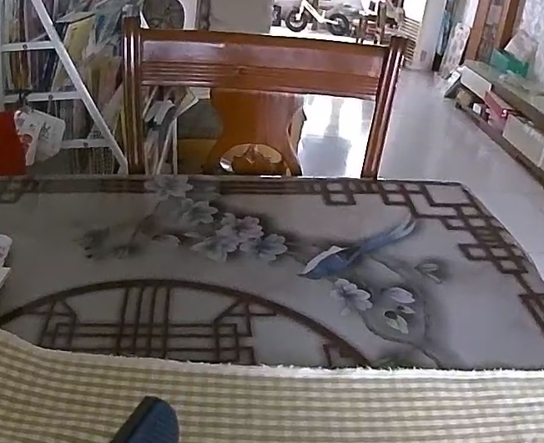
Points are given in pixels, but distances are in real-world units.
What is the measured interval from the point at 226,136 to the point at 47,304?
389 millimetres

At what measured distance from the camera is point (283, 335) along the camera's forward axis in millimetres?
463

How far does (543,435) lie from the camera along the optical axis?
1.174 ft

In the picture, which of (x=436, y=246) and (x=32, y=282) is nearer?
(x=32, y=282)

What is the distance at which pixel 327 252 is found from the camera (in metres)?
0.587

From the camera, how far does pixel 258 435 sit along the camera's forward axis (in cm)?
36.3

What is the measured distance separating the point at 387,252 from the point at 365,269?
4.9 cm

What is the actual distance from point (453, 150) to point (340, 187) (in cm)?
259.0

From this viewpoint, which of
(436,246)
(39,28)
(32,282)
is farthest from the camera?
(39,28)

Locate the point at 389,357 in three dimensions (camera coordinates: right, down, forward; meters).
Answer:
(0.104, 0.123, 0.444)

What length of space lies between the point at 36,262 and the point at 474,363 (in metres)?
0.473

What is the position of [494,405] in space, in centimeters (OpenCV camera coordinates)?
(18.6, 15.8, 38.9)

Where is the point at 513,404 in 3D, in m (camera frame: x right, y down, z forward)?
(0.205, 0.160, 0.389)

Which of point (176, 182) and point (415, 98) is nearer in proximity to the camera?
point (176, 182)

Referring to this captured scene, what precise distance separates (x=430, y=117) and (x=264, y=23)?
1379 mm

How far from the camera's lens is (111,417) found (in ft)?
1.202

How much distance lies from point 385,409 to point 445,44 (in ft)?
16.521

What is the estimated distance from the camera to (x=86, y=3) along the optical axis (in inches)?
53.81

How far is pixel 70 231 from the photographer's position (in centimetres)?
59.3

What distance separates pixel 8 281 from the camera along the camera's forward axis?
1.646 feet

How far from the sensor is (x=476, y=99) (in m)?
3.559

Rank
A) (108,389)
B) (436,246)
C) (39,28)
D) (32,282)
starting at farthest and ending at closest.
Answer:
1. (39,28)
2. (436,246)
3. (32,282)
4. (108,389)

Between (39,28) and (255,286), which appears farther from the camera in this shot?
(39,28)
